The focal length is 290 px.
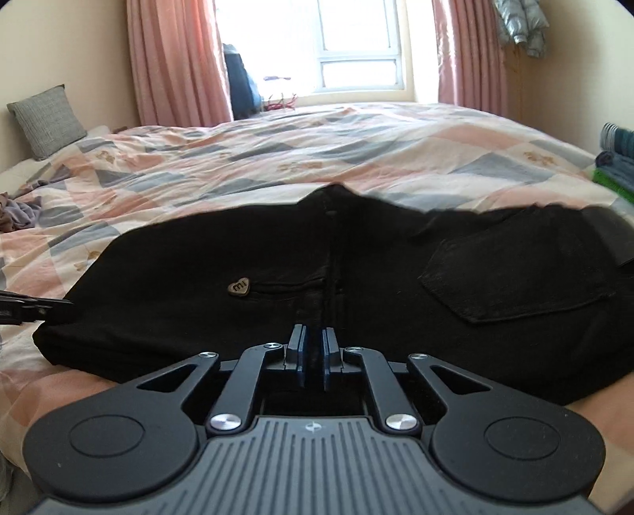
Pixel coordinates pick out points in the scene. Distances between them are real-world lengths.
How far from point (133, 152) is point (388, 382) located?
1134 millimetres

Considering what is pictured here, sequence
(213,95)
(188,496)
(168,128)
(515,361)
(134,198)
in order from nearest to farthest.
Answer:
(188,496) → (515,361) → (134,198) → (168,128) → (213,95)

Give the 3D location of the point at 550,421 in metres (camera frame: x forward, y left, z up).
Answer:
(0.046, -0.055, -0.035)

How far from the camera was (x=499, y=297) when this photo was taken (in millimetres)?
161

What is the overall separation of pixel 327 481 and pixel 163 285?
0.707 ft

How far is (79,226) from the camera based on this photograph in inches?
16.83

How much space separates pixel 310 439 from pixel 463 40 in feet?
7.041

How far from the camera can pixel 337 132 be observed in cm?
76.9

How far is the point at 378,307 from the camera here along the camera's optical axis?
171 millimetres

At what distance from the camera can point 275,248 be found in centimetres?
22.1

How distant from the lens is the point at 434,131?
52.9cm

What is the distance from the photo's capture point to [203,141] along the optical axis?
93.1cm

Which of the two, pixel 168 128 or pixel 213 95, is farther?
pixel 213 95

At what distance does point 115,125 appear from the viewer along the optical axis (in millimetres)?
1506

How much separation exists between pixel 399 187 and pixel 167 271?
11.64 inches

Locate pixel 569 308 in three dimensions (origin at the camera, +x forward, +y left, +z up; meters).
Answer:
(0.131, -0.155, -0.023)

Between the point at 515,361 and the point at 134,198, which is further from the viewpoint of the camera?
the point at 134,198
